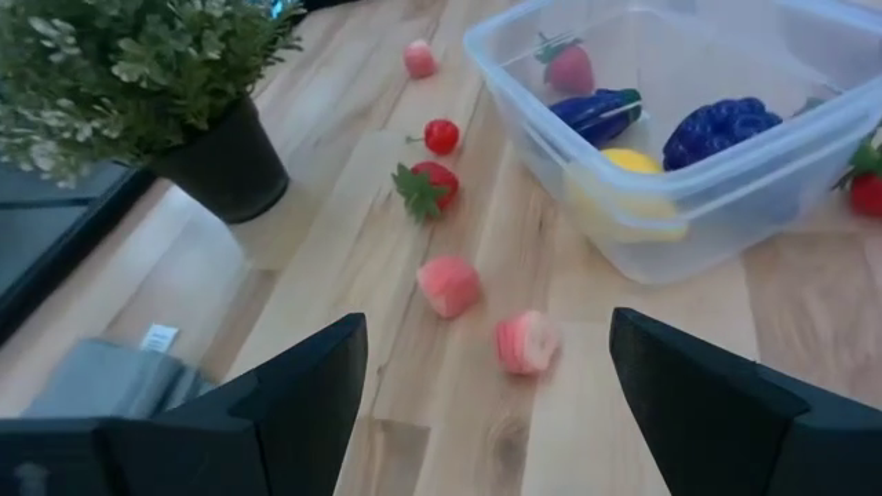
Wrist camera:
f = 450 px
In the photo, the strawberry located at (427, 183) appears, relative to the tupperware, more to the left.
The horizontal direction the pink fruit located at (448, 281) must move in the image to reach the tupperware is right.
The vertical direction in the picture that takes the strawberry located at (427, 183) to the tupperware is up.
